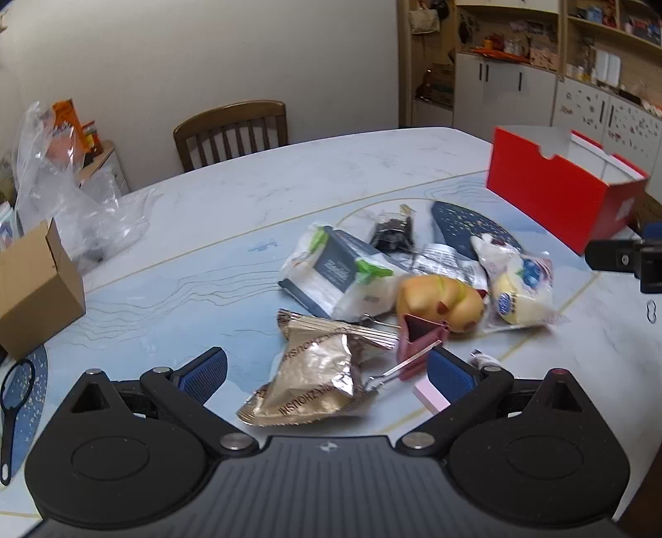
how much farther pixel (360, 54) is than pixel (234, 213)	676 millimetres
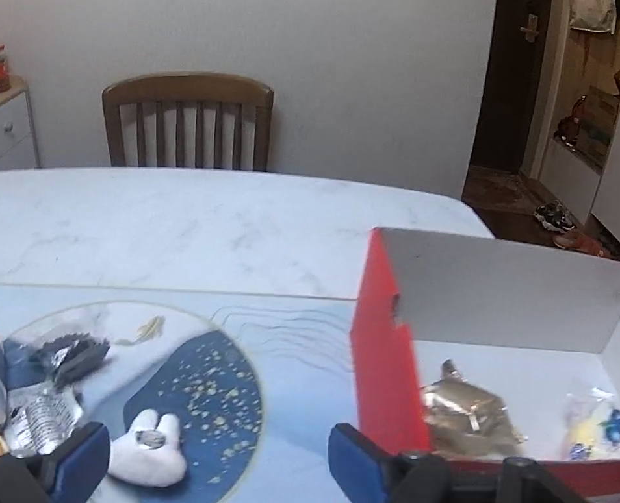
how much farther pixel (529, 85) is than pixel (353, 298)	2350 millimetres
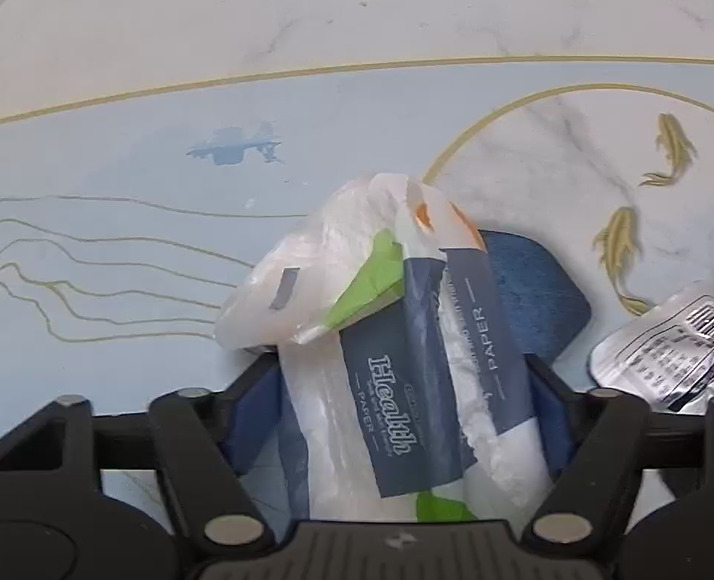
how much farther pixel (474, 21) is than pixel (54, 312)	73 millimetres
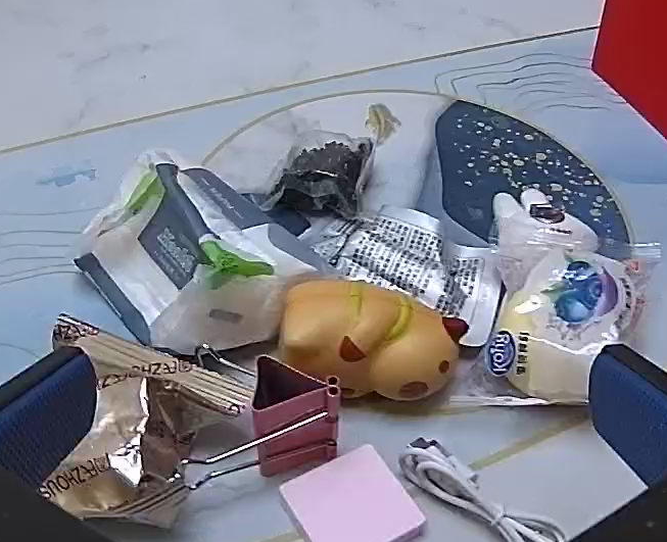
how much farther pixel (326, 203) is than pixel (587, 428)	83 millimetres
